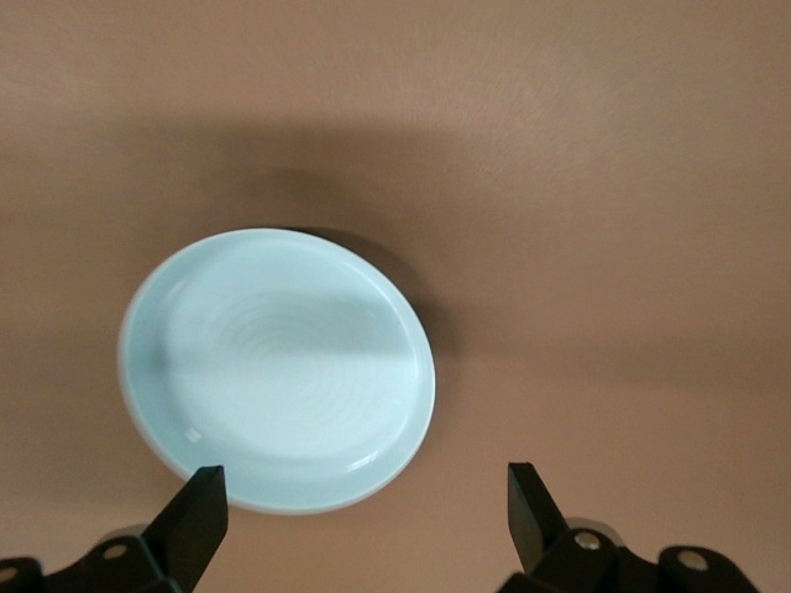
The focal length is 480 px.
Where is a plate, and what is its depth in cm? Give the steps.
Pixel: (276, 370)
Edge pixels: (133, 298), (421, 441)
Span in pixels = √((421 − 133)² + (441 − 298)²) = 322 px
Physical span ≈ 18.4 cm
Distance from the camera = focal length × physical span / span in pixels = 480 × 18.4 / 322 = 27.4 cm
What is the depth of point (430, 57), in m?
0.231
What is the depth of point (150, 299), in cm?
27.0
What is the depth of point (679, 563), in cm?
9.4
